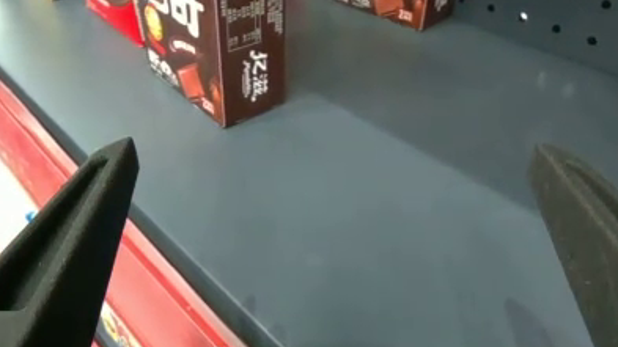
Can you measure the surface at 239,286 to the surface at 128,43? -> About 22.5 cm.
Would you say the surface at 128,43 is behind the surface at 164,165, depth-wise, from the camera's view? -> Yes.
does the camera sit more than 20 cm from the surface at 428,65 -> Yes.
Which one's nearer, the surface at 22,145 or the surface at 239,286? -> The surface at 239,286.
